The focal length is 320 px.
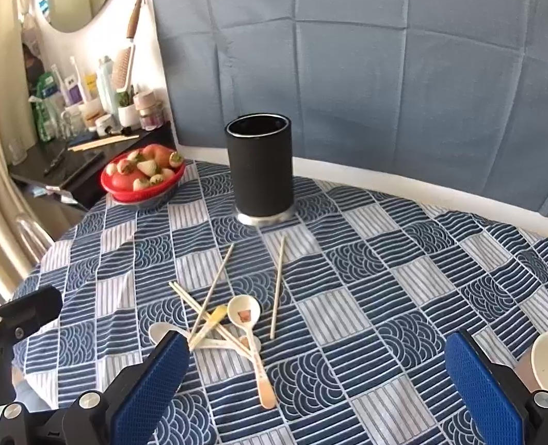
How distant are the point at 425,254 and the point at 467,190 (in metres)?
0.218

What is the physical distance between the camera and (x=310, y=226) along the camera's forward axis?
1.735 ft

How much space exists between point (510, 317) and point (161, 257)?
1.782 ft

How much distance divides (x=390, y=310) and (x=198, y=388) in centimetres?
25.9

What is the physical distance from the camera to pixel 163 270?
474mm

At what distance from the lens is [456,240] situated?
46.8cm

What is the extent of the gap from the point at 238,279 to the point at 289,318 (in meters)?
0.100

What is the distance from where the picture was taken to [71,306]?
425mm

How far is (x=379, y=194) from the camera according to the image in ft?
1.891

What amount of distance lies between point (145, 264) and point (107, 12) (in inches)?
29.06

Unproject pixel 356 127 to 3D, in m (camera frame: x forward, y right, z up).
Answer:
(0.594, 0.158, 0.191)

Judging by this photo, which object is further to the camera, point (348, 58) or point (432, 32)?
point (348, 58)

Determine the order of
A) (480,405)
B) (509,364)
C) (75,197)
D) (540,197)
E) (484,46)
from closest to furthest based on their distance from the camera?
(480,405)
(509,364)
(484,46)
(540,197)
(75,197)

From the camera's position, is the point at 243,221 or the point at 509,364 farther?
the point at 243,221

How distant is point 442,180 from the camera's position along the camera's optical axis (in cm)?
56.9

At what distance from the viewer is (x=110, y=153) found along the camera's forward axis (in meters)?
0.710

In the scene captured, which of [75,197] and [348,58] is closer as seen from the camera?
[348,58]

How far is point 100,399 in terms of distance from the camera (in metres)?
0.067

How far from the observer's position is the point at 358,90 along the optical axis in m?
0.544

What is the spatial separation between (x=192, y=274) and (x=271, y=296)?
0.129 metres

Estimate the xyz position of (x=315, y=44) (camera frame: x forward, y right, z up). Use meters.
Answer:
(0.524, 0.068, 0.335)

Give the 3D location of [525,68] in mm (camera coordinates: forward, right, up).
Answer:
(360, 405, 273)

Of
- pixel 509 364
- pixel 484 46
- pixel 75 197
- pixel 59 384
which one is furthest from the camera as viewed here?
pixel 75 197
